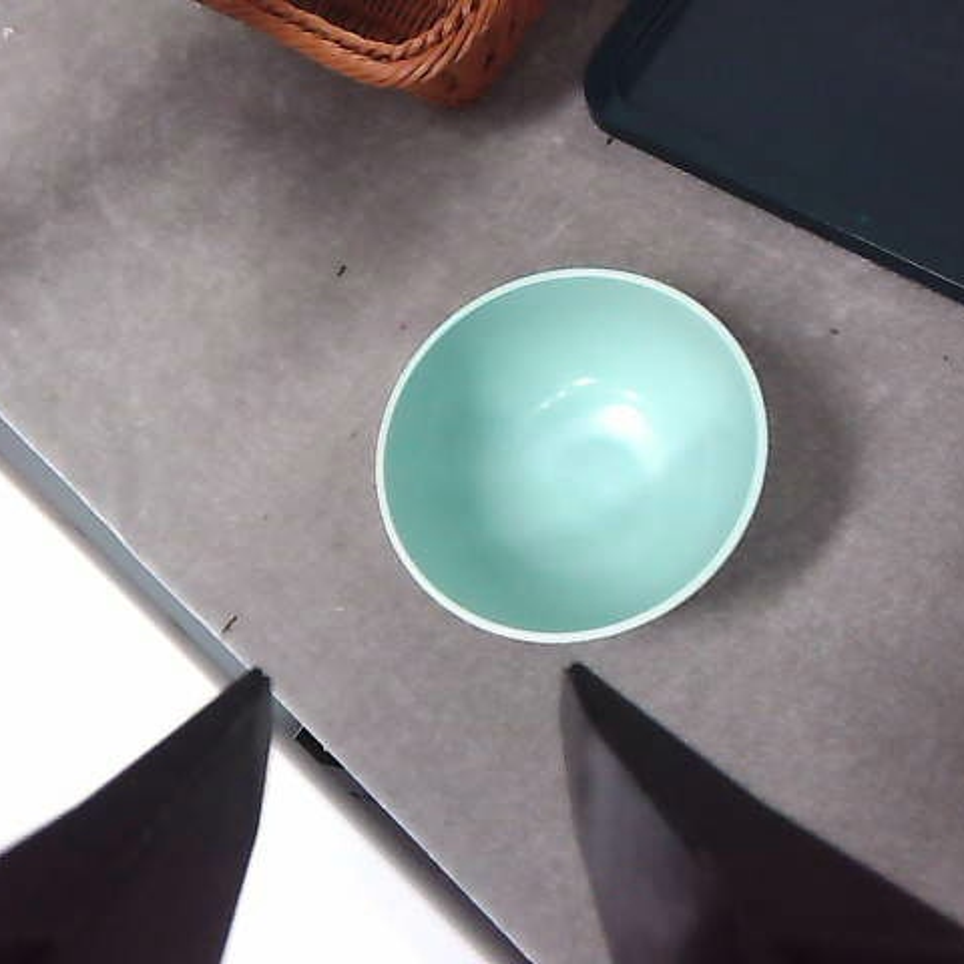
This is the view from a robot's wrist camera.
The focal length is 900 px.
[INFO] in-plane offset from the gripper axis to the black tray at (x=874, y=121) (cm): right 16, up 7
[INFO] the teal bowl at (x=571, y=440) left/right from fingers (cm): right 6
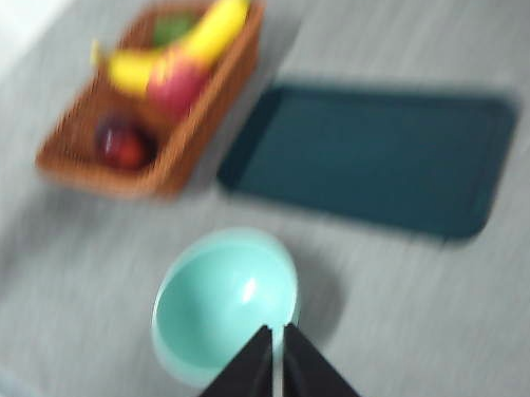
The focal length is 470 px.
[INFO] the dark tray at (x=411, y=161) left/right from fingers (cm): right 12
